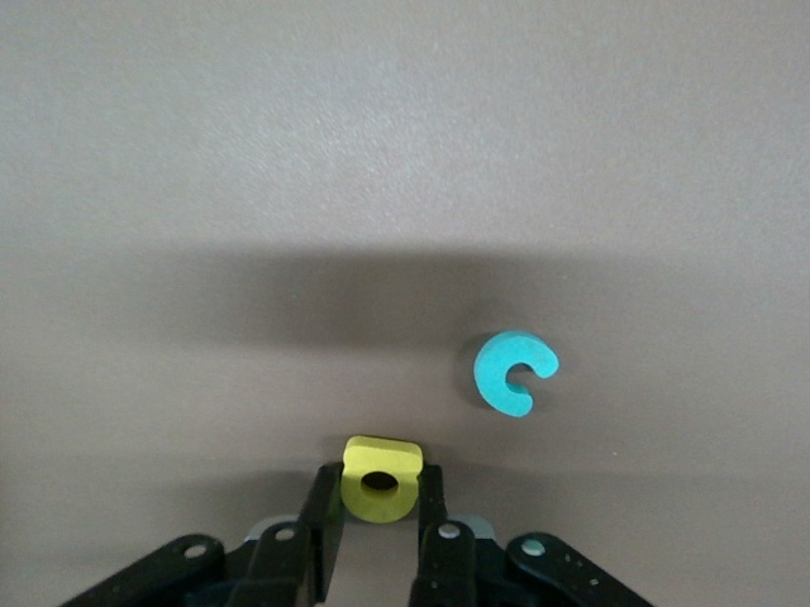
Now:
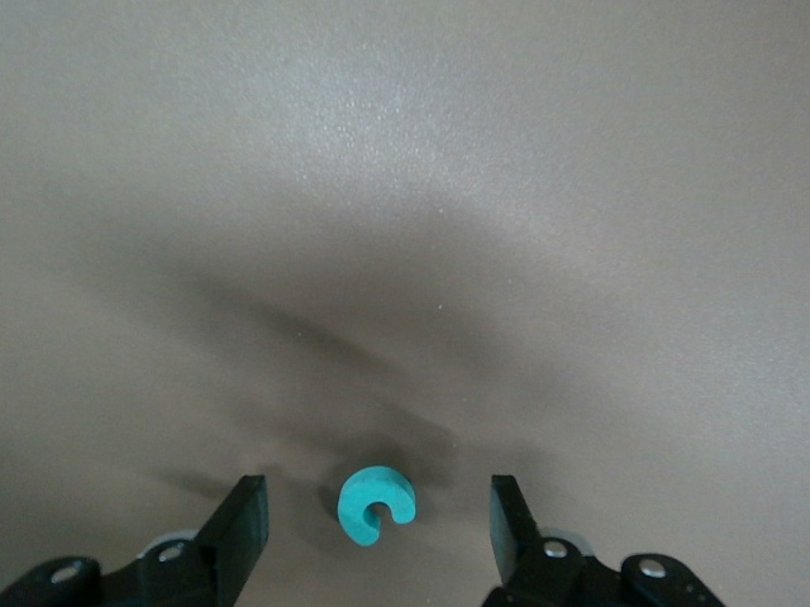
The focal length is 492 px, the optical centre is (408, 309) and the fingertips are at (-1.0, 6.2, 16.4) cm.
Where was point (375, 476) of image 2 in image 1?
[501, 338]
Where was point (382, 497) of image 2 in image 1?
[518, 358]
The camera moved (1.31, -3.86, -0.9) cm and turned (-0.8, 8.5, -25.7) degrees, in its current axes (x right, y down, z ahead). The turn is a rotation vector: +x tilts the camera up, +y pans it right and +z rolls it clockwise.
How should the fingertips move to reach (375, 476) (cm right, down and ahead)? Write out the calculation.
In image 1: (501, 338)
Lens distortion: small
With the camera's turn undone = (501, 338) rotated by (0.8, -8.5, 25.7) degrees = (409, 352)
Shift in y = 352 - 476 = -124 px
Pixels from centre = 352 - 309 = 43 px
Depth = (focal length * move down - pixels from centre * move ahead) / shift = (492 * (-3.86) - 43 * (-0.9)) / (-124) = (-1899.12 - (-38.7)) / (-124) = -1860.42 / (-124) = 15.0 cm
Right of the camera = (x - centre x) * depth / focal length = (375 - 408) * 15.0 / 492 = -1.0 cm
Down from the camera = (y - centre y) * depth / focal length = (476 - 309) * 15.0 / 492 = 5.1 cm
From the fingertips = (right, down, depth) - fingertips = (-1.0, 5.1, 15.0) - (-1.0, 6.2, 16.4) = (0.0, -1.1, -1.4) cm
If I closed now, would that point be between the fingertips? maybe
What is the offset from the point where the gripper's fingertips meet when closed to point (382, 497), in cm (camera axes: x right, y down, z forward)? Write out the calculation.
In image 1: (518, 358)
Lens distortion: small
With the camera's turn undone = (518, 358) rotated by (0.8, -8.5, 25.7) degrees = (416, 377)
Shift in y = 377 - 497 = -120 px
Pixels from centre = 377 - 309 = 68 px
Depth = (focal length * move down - pixels from centre * move ahead) / shift = (492 * (-3.86) - 68 * (-0.9)) / (-120) = (-1899.12 - (-61.2)) / (-120) = -1837.92 / (-120) = 15.3 cm
Right of the camera = (x - centre x) * depth / focal length = (382 - 408) * 15.3 / 492 = -0.8 cm
Down from the camera = (y - centre y) * depth / focal length = (497 - 309) * 15.3 / 492 = 5.8 cm
From the fingertips = (right, down, depth) - fingertips = (-0.8, 5.8, 15.3) - (-1.0, 6.2, 16.4) = (0.2, -0.4, -1.1) cm
If I closed now, would that point be between the fingertips? yes
